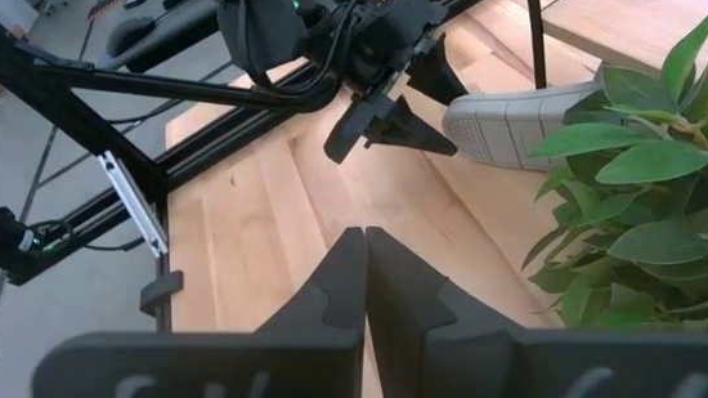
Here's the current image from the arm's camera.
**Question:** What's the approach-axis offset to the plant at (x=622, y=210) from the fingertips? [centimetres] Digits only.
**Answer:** 6.5

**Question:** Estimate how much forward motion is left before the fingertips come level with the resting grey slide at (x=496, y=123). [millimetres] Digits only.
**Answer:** 240

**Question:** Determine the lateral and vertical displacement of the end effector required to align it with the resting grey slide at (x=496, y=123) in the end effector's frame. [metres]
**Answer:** right: 0.128 and down: 0.029

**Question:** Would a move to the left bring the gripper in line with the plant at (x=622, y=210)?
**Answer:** no

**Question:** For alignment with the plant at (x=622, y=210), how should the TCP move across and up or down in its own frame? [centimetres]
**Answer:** right: 11.6 and down: 2.3

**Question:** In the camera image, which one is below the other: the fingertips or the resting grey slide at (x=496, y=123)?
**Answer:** the fingertips

